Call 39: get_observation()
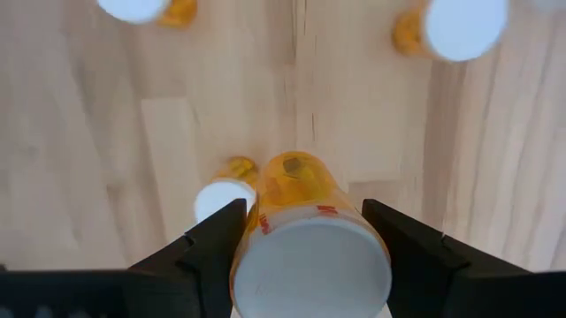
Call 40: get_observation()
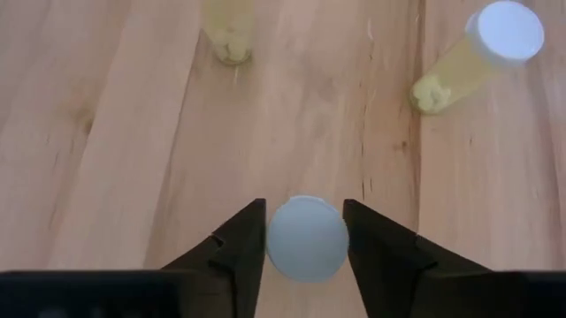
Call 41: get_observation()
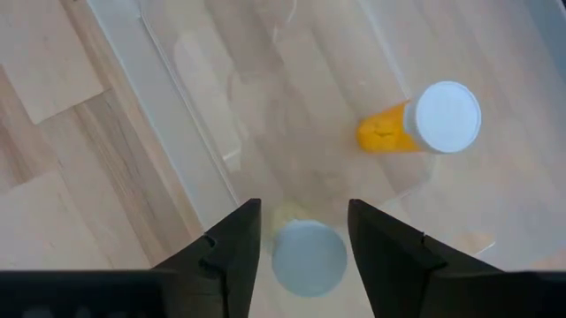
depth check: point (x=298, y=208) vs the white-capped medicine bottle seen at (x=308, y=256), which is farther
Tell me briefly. Point (x=298, y=208) is further.
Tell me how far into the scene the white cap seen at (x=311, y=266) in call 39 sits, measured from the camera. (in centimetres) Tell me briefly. 7.6 cm, roughly.
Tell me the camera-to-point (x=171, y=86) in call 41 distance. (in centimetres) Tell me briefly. Point (x=171, y=86) in call 41 sits about 16.3 cm away.
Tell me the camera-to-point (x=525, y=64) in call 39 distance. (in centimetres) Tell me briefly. Looks like 22.9 cm.
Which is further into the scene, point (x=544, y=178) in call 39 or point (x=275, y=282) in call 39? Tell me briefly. Farther: point (x=544, y=178) in call 39
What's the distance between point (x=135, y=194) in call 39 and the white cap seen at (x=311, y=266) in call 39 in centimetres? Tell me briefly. 24.6 cm or so.
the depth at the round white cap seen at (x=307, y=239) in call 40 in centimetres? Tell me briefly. The round white cap seen at (x=307, y=239) in call 40 sits about 8.7 cm away.
